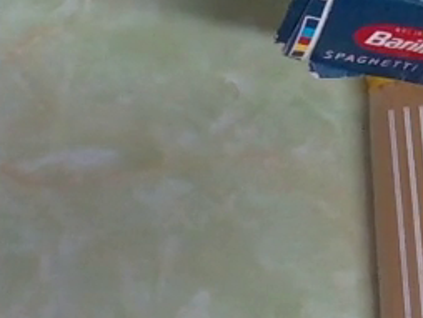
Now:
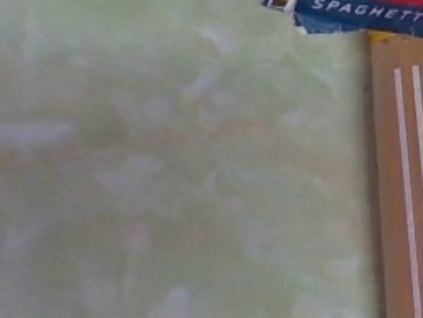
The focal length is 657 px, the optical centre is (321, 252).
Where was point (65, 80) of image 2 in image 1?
[112, 115]
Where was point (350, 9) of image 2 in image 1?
[353, 59]
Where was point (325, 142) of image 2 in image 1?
[329, 171]
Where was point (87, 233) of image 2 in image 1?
[127, 243]
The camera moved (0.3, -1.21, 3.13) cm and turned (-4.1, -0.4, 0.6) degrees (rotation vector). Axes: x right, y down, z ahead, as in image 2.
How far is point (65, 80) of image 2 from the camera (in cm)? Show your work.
Match in image 1: (112, 115)
Lens distortion: small
Corrected for the turn = (112, 115) rotated by (4.1, 0.4, -0.6) degrees = (112, 68)
Shift in x = 112 − 65 = 47 px
Pixels from centre = 112 − 321 = -209 px
Depth = (focal length × move right − pixels from centre × move ahead) / shift = (657 × 0.3 − (-209) × 3.13) / 47 = (197.1 − (-654.17)) / 47 = 851.27 / 47 = 18.1 cm
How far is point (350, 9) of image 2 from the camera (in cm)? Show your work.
Match in image 1: (353, 59)
Lens distortion: small
Corrected for the turn = (353, 59) rotated by (4.1, 0.4, -0.6) degrees = (356, 6)
Shift in x = 356 − 350 = 6 px, too small to triangulate
Depth ≈ 12.8 cm
